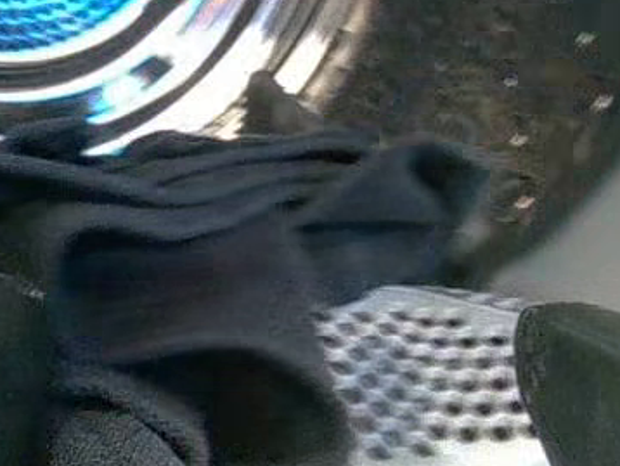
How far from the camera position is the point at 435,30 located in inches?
20.55

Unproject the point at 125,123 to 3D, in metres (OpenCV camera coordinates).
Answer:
(-0.160, -0.095, 0.596)

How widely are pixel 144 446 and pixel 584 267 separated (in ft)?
0.683

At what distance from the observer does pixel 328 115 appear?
617mm

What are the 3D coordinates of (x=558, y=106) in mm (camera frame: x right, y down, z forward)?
(129, -66, 390)

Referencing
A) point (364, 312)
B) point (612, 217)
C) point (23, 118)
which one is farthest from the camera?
point (23, 118)

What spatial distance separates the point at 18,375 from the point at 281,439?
4.4 cm

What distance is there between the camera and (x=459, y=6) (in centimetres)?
50.2

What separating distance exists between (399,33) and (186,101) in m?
0.190

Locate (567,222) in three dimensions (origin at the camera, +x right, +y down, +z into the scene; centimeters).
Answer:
(9.6, -0.4, 27.8)

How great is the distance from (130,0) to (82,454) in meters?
0.580

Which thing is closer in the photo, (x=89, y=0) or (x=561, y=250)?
(x=561, y=250)

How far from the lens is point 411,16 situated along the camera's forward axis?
547 mm

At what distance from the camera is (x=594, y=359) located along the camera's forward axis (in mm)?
84

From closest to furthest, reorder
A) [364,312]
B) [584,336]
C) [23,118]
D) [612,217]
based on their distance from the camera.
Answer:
1. [584,336]
2. [364,312]
3. [612,217]
4. [23,118]

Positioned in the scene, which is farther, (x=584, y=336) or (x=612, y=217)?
(x=612, y=217)

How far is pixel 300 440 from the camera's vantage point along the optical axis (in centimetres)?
10.6

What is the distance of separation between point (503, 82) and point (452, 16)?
84 millimetres

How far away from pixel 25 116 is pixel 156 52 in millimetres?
129

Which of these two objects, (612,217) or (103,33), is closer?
(612,217)

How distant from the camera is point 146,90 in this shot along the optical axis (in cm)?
60.9

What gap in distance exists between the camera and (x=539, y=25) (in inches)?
16.86

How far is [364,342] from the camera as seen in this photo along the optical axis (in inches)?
6.87
